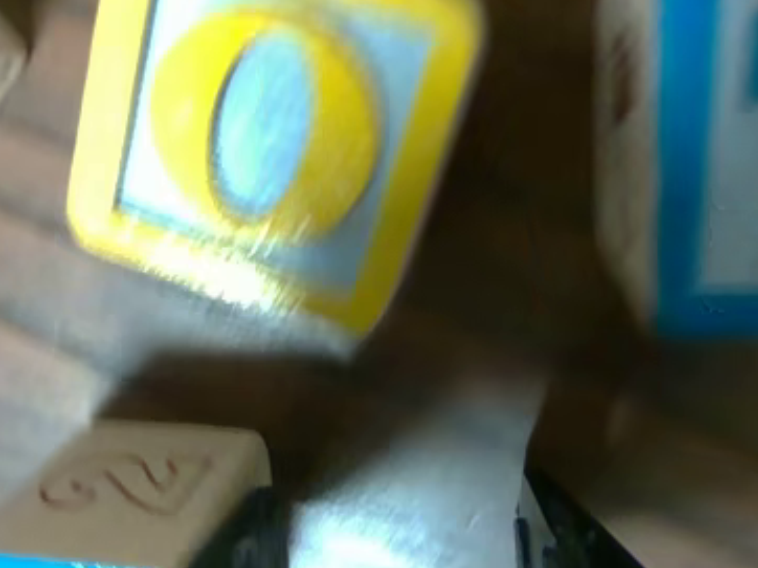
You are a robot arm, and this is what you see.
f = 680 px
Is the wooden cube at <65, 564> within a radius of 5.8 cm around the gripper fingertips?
yep
